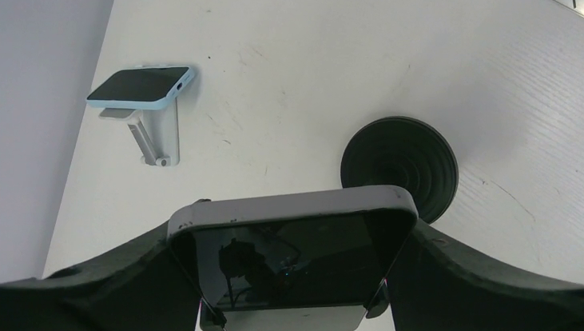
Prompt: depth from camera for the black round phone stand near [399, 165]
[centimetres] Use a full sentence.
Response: The camera is separated from the black round phone stand near [399, 165] by 32.8 centimetres.

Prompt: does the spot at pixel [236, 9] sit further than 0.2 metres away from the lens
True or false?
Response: true

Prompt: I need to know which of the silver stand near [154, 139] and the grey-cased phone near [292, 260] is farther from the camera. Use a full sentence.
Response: Of the silver stand near [154, 139] and the grey-cased phone near [292, 260], the one with the larger depth is the silver stand.

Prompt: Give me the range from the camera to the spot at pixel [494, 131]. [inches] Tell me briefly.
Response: The spot at pixel [494, 131] sits 11.3 inches from the camera.

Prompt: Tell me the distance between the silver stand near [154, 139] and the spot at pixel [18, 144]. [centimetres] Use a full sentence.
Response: The Euclidean distance from the silver stand near [154, 139] to the spot at pixel [18, 144] measures 27.8 centimetres.

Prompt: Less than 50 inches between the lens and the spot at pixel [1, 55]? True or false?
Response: true

